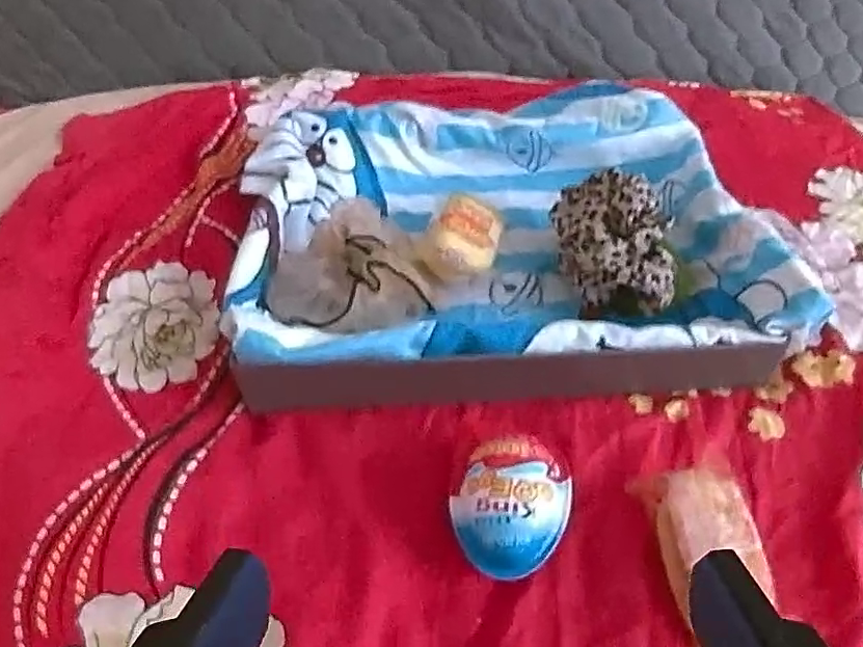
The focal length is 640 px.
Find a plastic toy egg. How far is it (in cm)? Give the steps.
Location: (509, 510)
Endpoints: (480, 571), (540, 443)
Size in pixels = √((540 - 480)² + (571 - 443)²) = 141 px
Physical size ≈ 6.1 cm
Distance = focal length · physical size / size in pixels = 640 · 6.1 / 141 = 27.7 cm
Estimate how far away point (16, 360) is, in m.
0.30
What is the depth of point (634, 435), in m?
0.33
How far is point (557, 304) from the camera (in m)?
0.38
